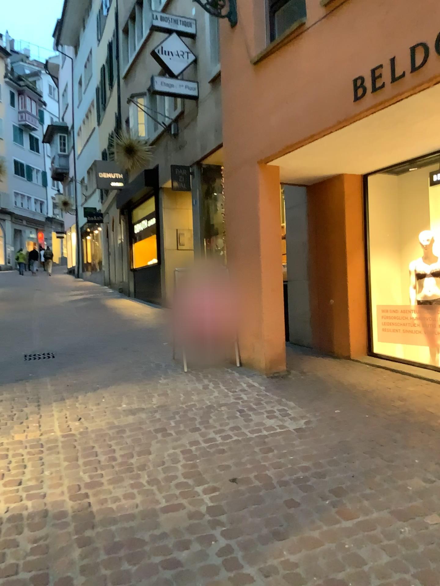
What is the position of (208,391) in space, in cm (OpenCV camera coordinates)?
(-10, 96, 443)

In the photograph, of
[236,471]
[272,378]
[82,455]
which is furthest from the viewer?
[272,378]

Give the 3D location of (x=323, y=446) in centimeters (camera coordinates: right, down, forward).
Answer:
(67, 104, 315)

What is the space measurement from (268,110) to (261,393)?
110 inches

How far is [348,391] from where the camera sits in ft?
14.0

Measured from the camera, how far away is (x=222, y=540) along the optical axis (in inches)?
85.1

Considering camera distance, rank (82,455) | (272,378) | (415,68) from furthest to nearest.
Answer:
(272,378) → (415,68) → (82,455)

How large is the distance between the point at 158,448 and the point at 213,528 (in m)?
0.98

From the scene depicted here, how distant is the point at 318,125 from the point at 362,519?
314cm

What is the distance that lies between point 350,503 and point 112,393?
2.52 m

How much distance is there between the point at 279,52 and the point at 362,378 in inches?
128

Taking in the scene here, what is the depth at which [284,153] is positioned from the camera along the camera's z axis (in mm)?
4652

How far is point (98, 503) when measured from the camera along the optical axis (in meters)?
2.49

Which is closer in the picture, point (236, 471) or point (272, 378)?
point (236, 471)

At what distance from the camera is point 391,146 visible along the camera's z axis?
434cm

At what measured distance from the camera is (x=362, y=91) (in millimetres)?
3680

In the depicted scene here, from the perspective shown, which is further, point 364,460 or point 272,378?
point 272,378

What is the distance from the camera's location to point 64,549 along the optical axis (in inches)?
83.3

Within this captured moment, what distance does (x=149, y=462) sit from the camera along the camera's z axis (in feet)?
9.71

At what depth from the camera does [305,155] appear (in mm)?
4680

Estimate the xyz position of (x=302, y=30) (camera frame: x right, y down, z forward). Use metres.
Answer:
(0.74, -2.29, 4.32)

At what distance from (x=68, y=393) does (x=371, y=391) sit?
2.69 meters
